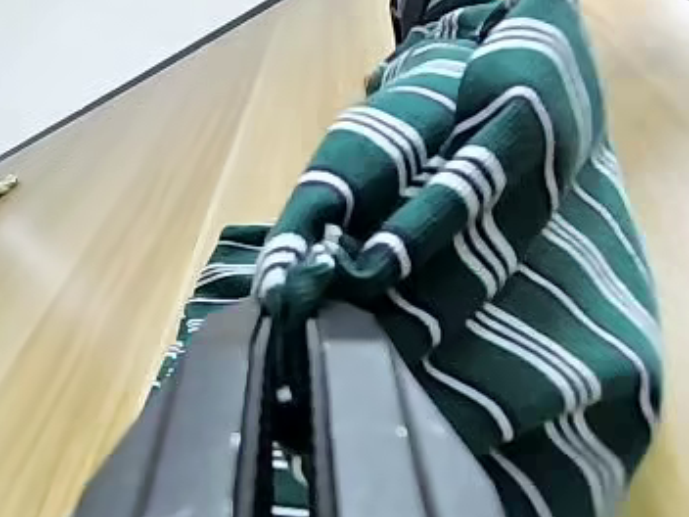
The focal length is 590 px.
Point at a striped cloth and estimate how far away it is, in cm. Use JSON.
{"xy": [459, 208], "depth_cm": 9.8}
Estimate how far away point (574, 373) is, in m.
0.106
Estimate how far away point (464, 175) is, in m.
0.099
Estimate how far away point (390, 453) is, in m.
0.063
